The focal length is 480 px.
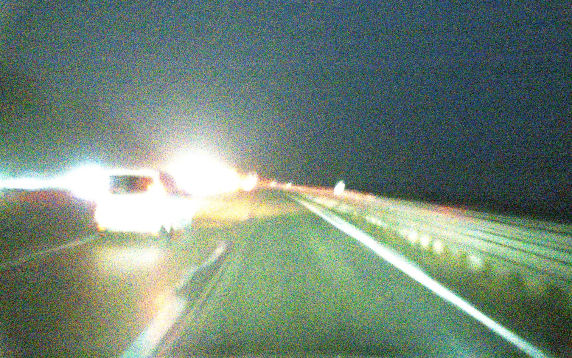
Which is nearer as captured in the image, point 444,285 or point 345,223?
point 444,285

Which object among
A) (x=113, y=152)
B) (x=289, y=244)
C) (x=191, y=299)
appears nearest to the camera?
(x=191, y=299)

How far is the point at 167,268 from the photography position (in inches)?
333

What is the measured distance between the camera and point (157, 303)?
6099 mm

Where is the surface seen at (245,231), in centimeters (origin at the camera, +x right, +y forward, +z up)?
(-145, 1527, -166)

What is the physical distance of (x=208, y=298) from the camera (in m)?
6.54

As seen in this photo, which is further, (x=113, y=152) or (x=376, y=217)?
(x=376, y=217)

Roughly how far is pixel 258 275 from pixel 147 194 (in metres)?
4.11

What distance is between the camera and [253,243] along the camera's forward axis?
477 inches

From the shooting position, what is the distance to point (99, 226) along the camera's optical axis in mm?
10625

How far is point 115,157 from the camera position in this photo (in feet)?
35.7

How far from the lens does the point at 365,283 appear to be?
7.51 metres

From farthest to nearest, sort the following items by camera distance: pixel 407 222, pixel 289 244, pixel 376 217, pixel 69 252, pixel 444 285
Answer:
1. pixel 376 217
2. pixel 407 222
3. pixel 289 244
4. pixel 69 252
5. pixel 444 285

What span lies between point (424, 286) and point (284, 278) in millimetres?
2135

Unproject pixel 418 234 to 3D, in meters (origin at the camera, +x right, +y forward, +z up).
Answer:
(3.43, 12.88, -1.50)

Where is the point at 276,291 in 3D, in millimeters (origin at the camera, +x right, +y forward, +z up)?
(-198, 6873, -1568)

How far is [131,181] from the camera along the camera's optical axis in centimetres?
1076

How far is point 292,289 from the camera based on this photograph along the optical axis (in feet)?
22.9

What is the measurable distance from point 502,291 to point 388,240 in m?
6.22

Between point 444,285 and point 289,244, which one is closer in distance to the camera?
point 444,285

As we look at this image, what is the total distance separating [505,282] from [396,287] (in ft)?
5.49

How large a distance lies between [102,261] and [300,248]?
14.6ft

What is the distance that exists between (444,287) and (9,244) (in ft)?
32.9
